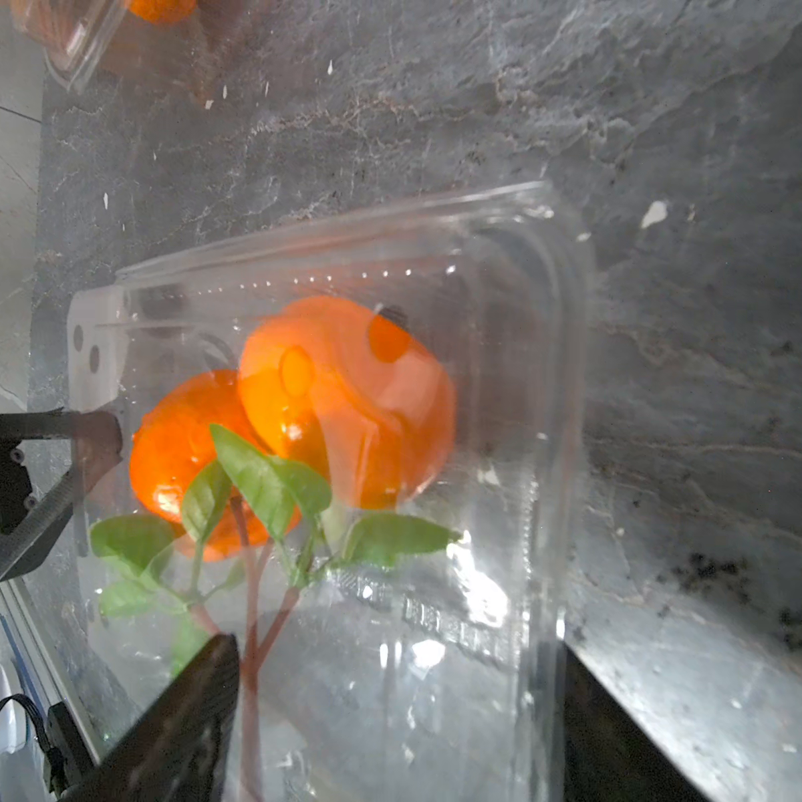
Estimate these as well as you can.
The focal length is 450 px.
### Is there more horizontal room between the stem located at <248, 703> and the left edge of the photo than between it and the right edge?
no

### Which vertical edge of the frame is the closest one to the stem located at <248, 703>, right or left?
left

